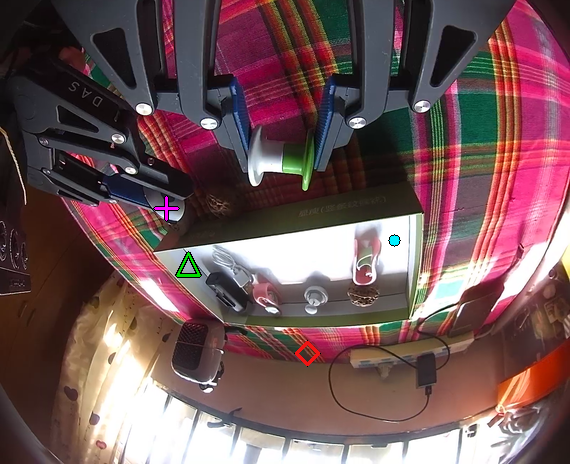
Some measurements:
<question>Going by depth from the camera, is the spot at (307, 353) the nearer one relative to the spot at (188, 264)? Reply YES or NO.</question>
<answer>NO</answer>
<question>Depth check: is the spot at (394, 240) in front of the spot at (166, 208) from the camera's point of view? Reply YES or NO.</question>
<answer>NO</answer>
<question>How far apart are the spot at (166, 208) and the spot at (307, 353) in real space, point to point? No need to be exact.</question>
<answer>That's roughly 0.44 m.</answer>
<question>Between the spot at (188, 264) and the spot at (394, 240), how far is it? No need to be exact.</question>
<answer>Looks like 0.22 m.</answer>
